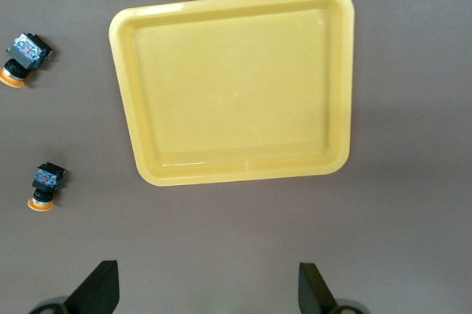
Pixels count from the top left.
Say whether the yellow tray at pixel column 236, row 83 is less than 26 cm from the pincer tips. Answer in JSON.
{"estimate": false}
